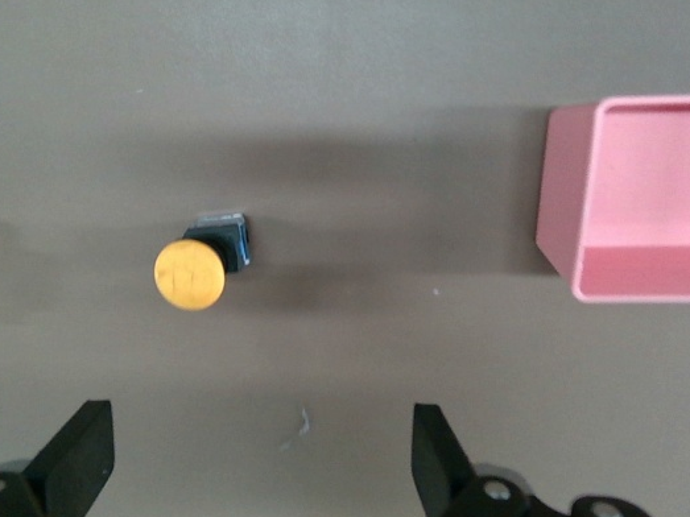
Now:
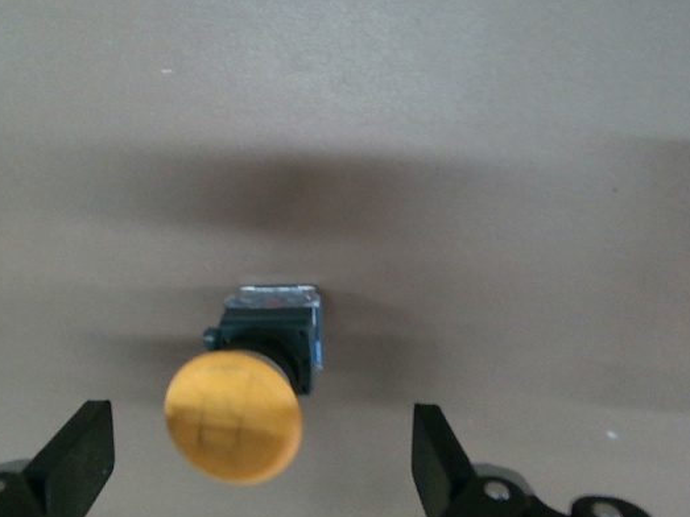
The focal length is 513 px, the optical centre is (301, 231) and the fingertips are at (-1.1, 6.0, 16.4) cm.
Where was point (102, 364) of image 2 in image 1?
[120, 275]
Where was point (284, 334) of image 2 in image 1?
[221, 238]
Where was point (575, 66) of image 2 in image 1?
[382, 65]
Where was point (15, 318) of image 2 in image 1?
[62, 251]
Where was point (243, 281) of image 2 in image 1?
[200, 214]
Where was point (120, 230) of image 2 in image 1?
[123, 189]
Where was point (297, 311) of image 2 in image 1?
[229, 226]
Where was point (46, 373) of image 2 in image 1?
[86, 285]
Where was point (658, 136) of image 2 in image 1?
[435, 105]
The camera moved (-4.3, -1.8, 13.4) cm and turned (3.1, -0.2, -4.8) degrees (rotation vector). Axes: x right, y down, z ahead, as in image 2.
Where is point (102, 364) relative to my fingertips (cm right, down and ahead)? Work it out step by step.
Same point in image 1: (120, 275)
Lens distortion: small
Without the rotation = (120, 275) rotated by (-3.1, 0.2, 4.8) degrees = (117, 288)
Parallax in y = 288 - 364 = -76 px
Pixels from centre = 288 - 231 = 57 px
Depth = (focal length * move down - pixels from centre * move ahead) / parallax = (513 * (-1.8) - 57 * 13.4) / (-76) = (-923.4 - 763.8) / (-76) = -1687.2 / (-76) = 22.2 cm
Right of the camera = (x - centre x) * depth / focal length = (102 - 301) * 22.2 / 513 = -8.6 cm
Down from the camera = (y - centre y) * depth / focal length = (364 - 231) * 22.2 / 513 = 5.8 cm
Offset = (right, down, depth) - fingertips = (-8.6, 5.8, 22.2) - (-1.1, 6.0, 16.4) = (-7.5, -0.2, 5.8) cm
If I closed now, would that point be between the fingertips? no
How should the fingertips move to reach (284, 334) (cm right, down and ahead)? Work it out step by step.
Same point in image 1: (221, 238)
Lens distortion: small
Without the rotation = (221, 238) rotated by (-3.1, 0.2, 4.8) degrees = (221, 259)
Parallax in y = 259 - 334 = -75 px
Pixels from centre = 259 - 231 = 28 px
Depth = (focal length * move down - pixels from centre * move ahead) / parallax = (513 * (-1.8) - 28 * 13.4) / (-75) = (-923.4 - 375.2) / (-75) = -1298.6 / (-75) = 17.3 cm
Right of the camera = (x - centre x) * depth / focal length = (284 - 301) * 17.3 / 513 = -0.6 cm
Down from the camera = (y - centre y) * depth / focal length = (334 - 231) * 17.3 / 513 = 3.5 cm
Offset = (right, down, depth) - fingertips = (-0.6, 3.5, 17.3) - (-1.1, 6.0, 16.4) = (0.5, -2.5, 0.9) cm
If I closed now, would that point be between the fingertips? no
